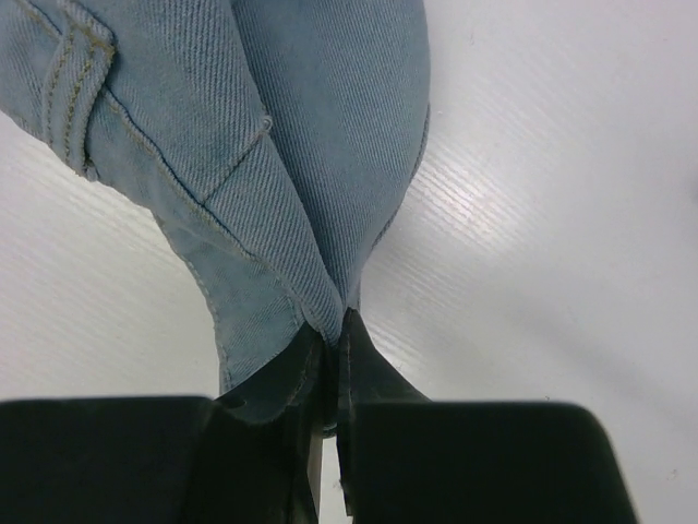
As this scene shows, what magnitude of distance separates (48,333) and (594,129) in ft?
0.871

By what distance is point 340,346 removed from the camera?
0.109m

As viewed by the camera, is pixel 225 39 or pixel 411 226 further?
pixel 411 226

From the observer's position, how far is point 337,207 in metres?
0.156

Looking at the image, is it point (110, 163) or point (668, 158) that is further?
point (668, 158)

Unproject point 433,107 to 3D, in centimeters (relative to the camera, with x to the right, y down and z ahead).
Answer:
(3.5, -6.7, 18.2)

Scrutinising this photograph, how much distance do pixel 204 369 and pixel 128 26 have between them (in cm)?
14.8

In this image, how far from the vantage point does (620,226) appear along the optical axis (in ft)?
0.651

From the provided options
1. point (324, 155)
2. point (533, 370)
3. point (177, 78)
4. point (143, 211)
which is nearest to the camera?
point (177, 78)

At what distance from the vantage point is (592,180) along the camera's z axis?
0.631 feet

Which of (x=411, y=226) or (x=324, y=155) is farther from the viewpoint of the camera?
(x=411, y=226)

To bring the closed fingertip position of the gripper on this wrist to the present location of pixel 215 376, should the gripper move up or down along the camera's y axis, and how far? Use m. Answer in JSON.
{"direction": "down", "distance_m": 0.035}

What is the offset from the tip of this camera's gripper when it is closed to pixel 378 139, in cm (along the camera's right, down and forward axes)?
(1.6, -6.9, 2.2)

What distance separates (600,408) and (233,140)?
22.1cm

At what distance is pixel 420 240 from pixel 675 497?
0.692 feet

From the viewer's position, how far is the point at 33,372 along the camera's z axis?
205mm

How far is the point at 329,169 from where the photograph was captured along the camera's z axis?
160mm

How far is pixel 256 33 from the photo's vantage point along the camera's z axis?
6.22 inches

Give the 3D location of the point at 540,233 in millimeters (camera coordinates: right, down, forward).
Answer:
(87, -15, 198)

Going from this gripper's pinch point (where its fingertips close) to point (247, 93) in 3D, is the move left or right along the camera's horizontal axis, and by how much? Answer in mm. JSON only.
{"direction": "left", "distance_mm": 25}

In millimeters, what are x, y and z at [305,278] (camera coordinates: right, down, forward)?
(-14, 4, 129)

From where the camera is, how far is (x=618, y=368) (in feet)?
0.713

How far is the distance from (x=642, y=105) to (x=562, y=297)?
0.091 metres

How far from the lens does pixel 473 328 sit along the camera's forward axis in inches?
8.19

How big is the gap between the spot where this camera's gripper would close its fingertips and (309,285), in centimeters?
2.5

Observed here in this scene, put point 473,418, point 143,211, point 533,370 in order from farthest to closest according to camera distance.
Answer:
point 533,370 → point 143,211 → point 473,418

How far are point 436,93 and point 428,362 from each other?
0.124 meters
